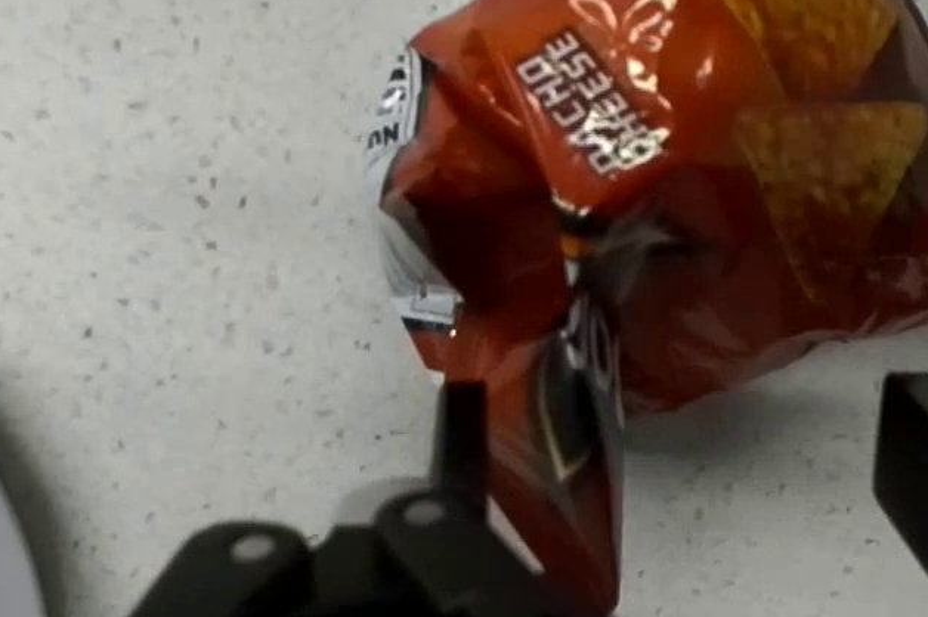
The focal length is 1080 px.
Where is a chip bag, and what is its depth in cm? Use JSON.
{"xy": [687, 188], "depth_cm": 17.8}
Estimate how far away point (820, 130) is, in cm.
18.6
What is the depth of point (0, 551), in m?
0.247
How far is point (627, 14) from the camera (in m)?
0.175
